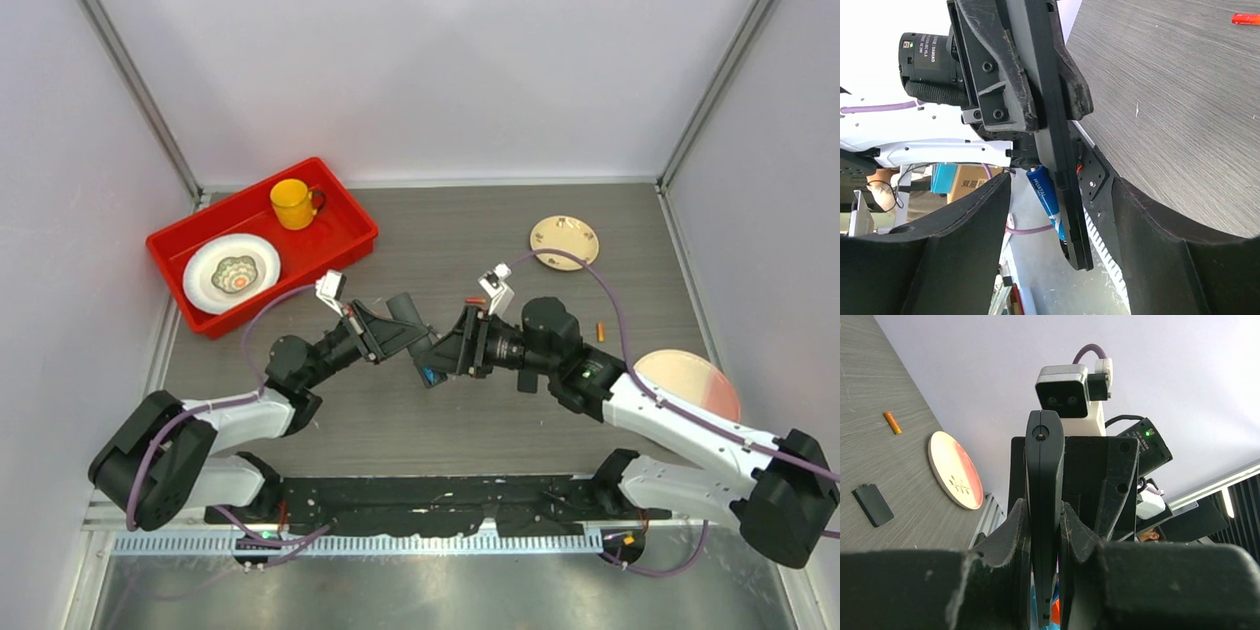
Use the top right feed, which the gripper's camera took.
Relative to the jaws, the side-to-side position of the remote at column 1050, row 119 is 0.3 cm to the left.
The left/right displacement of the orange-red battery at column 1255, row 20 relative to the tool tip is 19.2 cm to the right.
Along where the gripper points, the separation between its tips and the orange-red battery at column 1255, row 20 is 19.2 cm.
